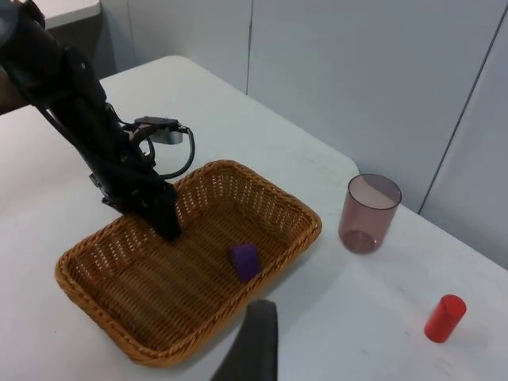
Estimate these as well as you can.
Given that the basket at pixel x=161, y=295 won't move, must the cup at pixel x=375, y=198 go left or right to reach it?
left

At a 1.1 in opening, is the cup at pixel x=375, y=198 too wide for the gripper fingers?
yes

